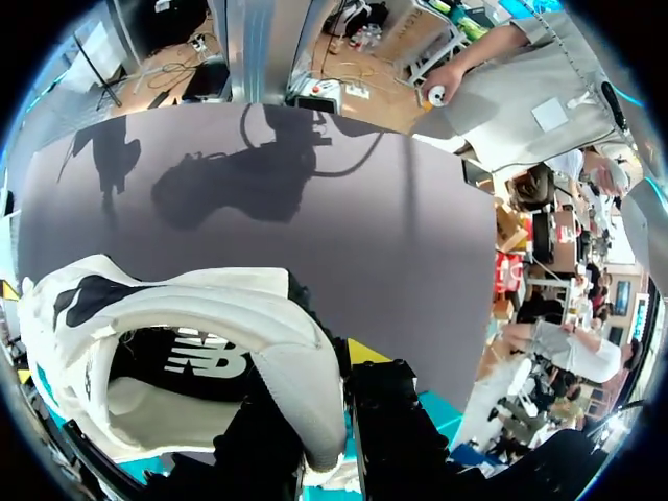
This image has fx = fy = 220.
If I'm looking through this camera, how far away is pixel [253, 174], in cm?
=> 35.7
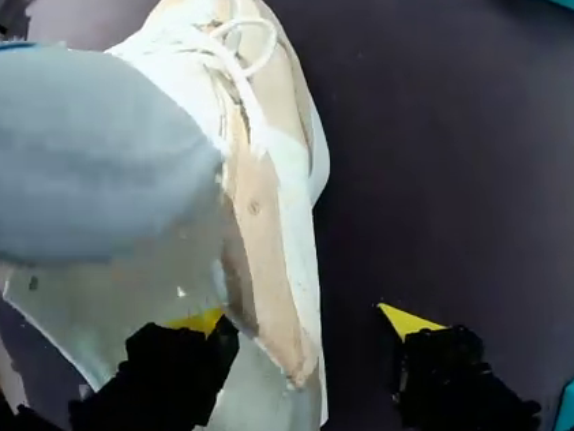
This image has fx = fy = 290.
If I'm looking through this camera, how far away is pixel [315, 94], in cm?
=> 16.9
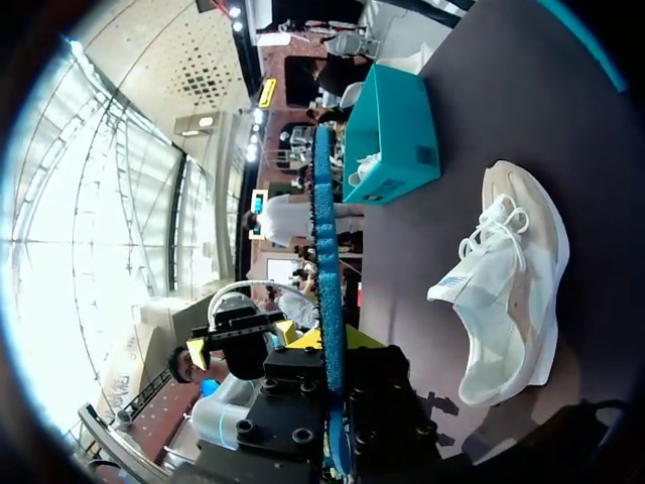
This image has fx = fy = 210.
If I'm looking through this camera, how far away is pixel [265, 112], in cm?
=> 547.0
